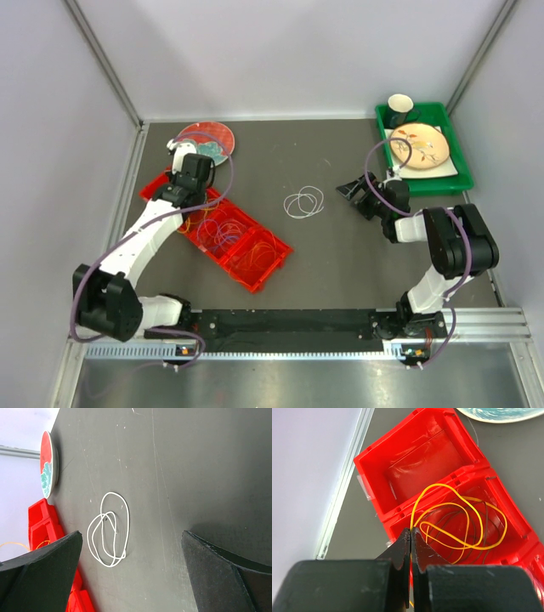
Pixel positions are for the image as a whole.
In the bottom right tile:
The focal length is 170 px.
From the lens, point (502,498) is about 230 mm away.
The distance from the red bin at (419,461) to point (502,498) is 161 mm.
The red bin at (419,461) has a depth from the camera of 317 mm.
